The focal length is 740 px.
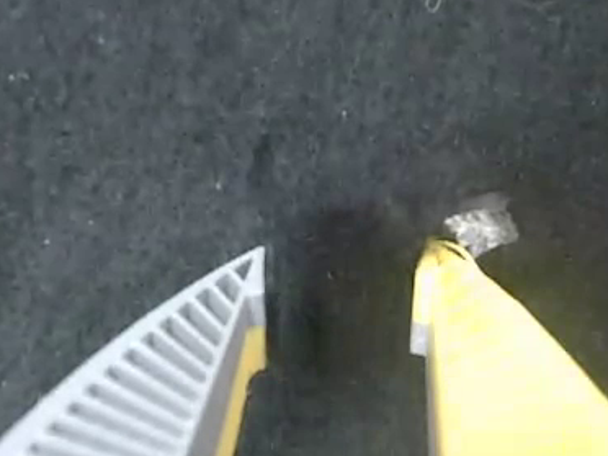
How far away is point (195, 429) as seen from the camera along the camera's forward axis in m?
0.091

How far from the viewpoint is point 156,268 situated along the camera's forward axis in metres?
0.138

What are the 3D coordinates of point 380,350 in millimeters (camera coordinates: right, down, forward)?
(14, 23, 140)

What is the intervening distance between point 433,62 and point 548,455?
7.5cm

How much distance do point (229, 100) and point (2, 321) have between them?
0.187 ft

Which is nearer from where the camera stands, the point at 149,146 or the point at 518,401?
the point at 518,401

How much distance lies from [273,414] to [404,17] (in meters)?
0.077

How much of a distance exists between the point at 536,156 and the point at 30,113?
0.306 ft

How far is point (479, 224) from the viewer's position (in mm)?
138

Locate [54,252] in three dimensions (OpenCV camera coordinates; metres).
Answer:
(-0.045, 0.004, 0.137)

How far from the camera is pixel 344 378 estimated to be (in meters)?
0.141

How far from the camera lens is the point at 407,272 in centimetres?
13.9

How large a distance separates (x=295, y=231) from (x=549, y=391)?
5.8 cm

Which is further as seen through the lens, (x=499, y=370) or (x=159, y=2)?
(x=159, y=2)

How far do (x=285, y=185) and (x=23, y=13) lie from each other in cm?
5.7

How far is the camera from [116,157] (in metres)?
0.136

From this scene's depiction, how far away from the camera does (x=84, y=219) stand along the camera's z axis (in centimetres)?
13.7

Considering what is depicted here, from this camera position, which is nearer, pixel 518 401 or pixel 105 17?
pixel 518 401

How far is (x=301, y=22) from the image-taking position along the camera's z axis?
0.440ft

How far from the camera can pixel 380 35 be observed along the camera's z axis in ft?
0.442

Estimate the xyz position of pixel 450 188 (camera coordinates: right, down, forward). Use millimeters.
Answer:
(27, -7, 138)
